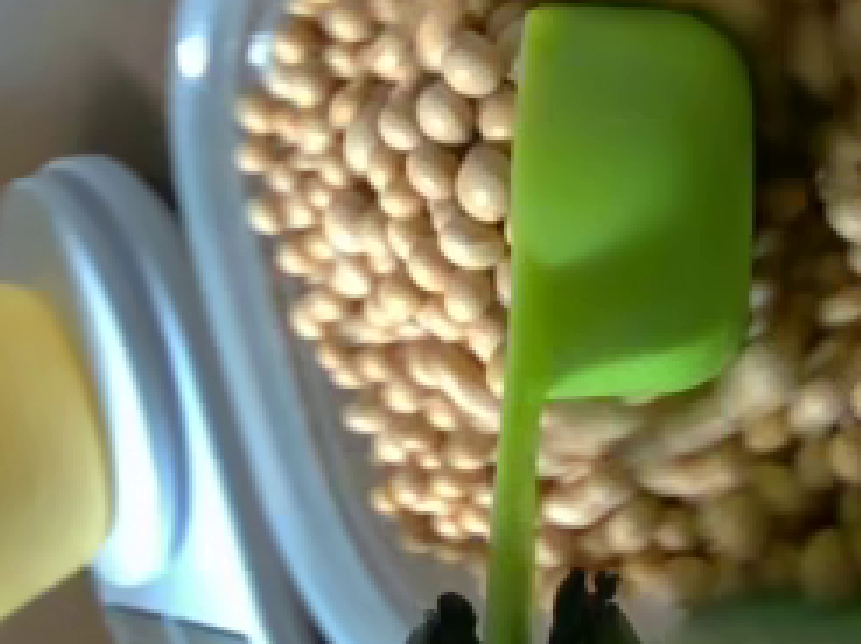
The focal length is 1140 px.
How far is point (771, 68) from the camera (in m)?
0.116
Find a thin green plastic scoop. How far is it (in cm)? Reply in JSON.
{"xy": [631, 141], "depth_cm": 11.2}
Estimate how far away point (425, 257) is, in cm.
15.0
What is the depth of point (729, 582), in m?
0.133
